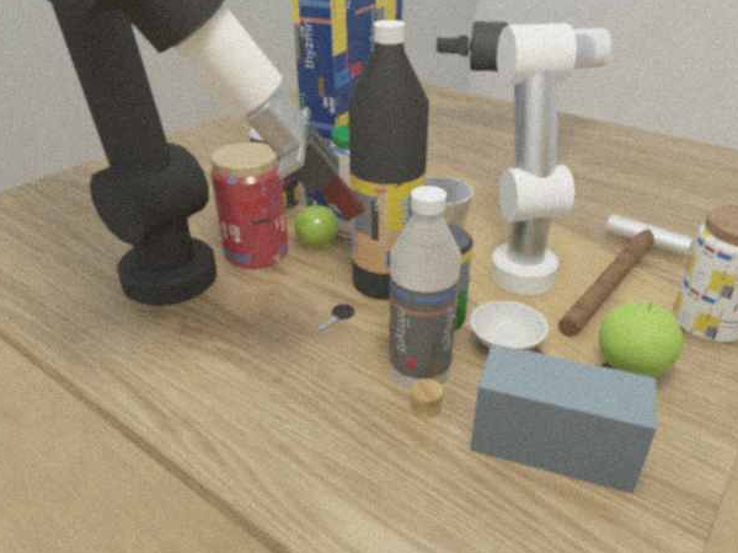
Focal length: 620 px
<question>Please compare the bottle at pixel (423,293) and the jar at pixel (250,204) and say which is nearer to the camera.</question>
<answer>The bottle.</answer>
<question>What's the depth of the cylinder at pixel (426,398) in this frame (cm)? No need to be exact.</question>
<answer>Around 59 cm.</answer>
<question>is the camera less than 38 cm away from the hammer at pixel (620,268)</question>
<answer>No.</answer>
